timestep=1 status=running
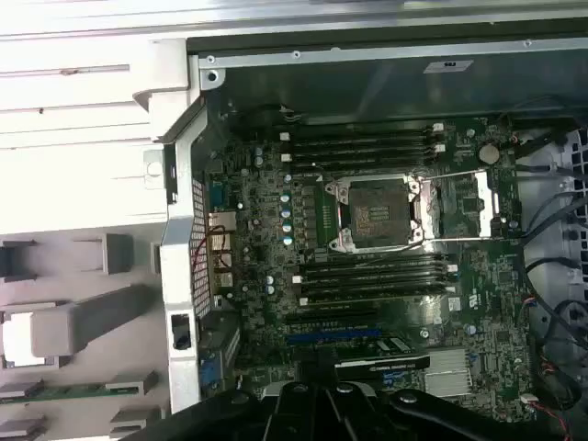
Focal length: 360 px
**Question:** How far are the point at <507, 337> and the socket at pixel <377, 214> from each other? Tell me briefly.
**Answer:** 0.179 m or so.

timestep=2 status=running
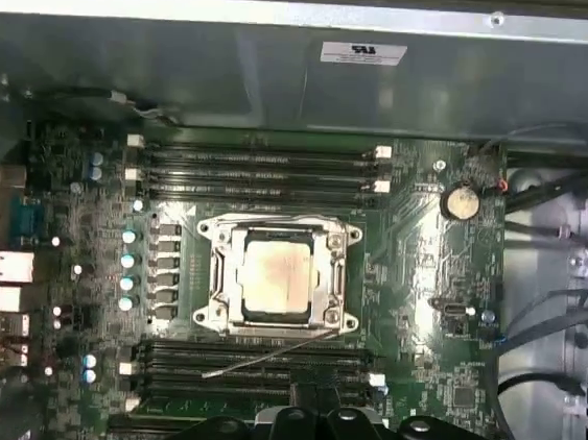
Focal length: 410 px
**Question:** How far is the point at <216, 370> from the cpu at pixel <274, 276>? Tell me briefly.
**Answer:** About 0.071 m.

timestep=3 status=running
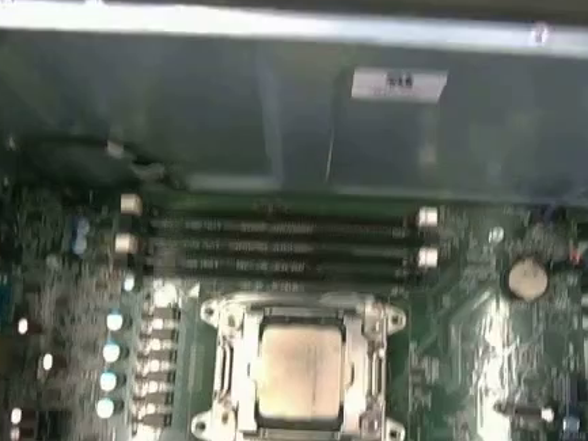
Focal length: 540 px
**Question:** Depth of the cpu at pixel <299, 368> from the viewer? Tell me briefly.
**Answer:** Looks like 0.257 m.

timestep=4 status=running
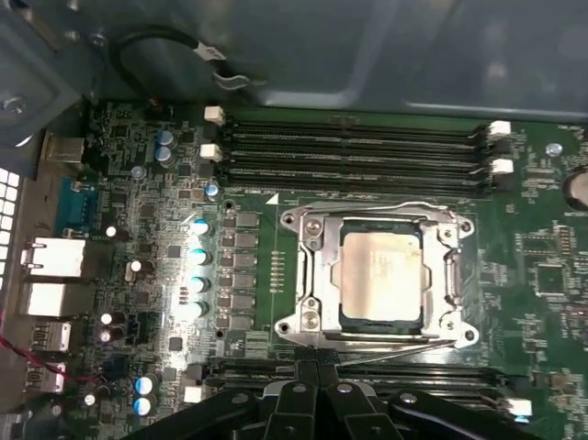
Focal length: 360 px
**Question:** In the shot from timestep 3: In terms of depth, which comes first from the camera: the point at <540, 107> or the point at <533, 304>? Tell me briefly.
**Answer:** The point at <540, 107>, it seems.

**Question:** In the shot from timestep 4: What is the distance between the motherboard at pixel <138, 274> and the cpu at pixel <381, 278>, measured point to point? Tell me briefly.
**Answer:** That's roughly 0.125 m.

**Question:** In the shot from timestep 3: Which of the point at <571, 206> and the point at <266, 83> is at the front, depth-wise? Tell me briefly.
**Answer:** The point at <266, 83>, I think.

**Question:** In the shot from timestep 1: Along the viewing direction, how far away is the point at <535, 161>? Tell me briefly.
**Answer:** The camera is 0.383 m from the point at <535, 161>.

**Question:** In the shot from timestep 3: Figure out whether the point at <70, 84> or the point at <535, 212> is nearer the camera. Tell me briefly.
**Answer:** The point at <70, 84>, it seems.

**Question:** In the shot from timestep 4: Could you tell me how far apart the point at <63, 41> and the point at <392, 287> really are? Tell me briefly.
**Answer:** roughly 0.176 m

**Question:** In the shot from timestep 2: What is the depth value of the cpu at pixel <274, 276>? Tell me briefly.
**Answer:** Estimated at 0.255 m.

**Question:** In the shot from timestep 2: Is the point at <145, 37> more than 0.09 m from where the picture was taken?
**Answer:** Yes

